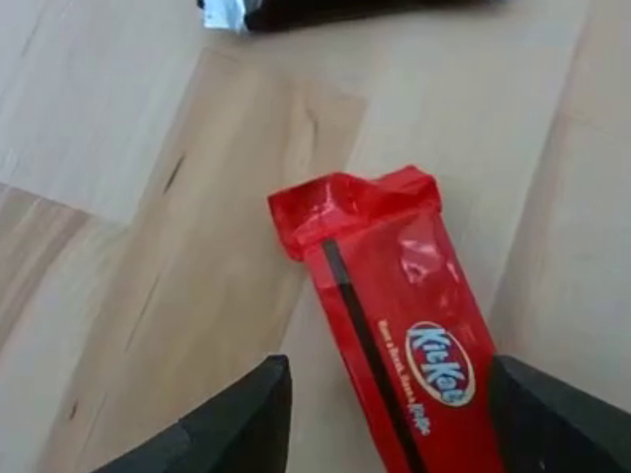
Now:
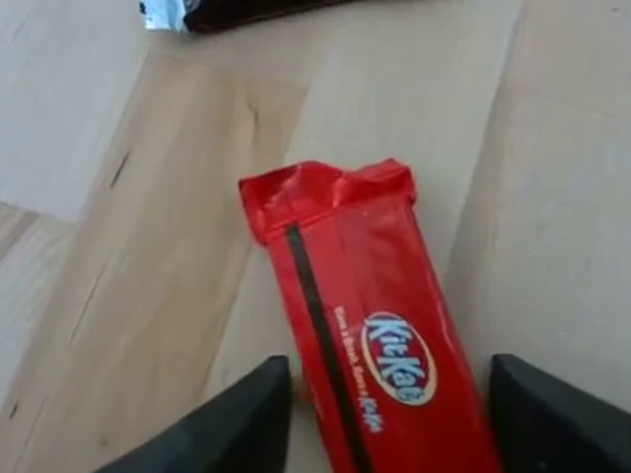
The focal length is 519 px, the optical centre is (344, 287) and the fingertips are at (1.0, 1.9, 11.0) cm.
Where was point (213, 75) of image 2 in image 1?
[271, 79]
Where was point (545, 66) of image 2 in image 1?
[601, 95]
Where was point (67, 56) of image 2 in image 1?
[117, 47]
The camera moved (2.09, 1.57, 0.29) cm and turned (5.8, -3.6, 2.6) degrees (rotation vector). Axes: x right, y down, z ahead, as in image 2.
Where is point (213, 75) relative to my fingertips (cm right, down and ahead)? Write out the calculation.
Same point in image 1: (271, 79)
Lens distortion: small
With the camera's turn undone = (271, 79) rotated by (-5.8, 3.6, -2.6) degrees = (298, 142)
Parallax in x = 298 - 213 = 85 px
Pixels from centre = 298 - 344 = -46 px
Depth = (focal length * move right - pixels from centre * move ahead) / parallax = (519 * 2.09 - (-46) * 0.29) / 85 = (1084.71 - (-13.34)) / 85 = 1098.05 / 85 = 12.9 cm
Right of the camera = (x - centre x) * depth / focal length = (213 - 344) * 12.9 / 519 = -3.3 cm
Down from the camera = (y - centre y) * depth / focal length = (75 - 287) * 12.9 / 519 = -5.3 cm
From the fingertips = (right, down, depth) - fingertips = (-3.3, -5.3, 12.9) - (1.0, 1.9, 11.0) = (-4.3, -7.2, 1.9) cm
Would closing now pinch that exact spot? no
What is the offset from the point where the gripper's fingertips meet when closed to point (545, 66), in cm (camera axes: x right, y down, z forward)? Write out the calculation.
Same point in image 1: (601, 95)
Lens distortion: small
With the camera's turn undone = (601, 95) rotated by (-5.8, 3.6, -2.6) degrees = (626, 136)
Parallax in x = 626 - 545 = 81 px
Pixels from centre = 626 - 344 = 282 px
Depth = (focal length * move right - pixels from centre * move ahead) / parallax = (519 * 2.09 - 282 * 0.29) / 81 = (1084.71 - 81.78) / 81 = 1002.93 / 81 = 12.4 cm
Right of the camera = (x - centre x) * depth / focal length = (545 - 344) * 12.4 / 519 = 4.8 cm
Down from the camera = (y - centre y) * depth / focal length = (66 - 287) * 12.4 / 519 = -5.3 cm
From the fingertips = (right, down, depth) - fingertips = (4.8, -5.3, 12.4) - (1.0, 1.9, 11.0) = (3.8, -7.2, 1.4) cm
Would closing now pinch that exact spot? no
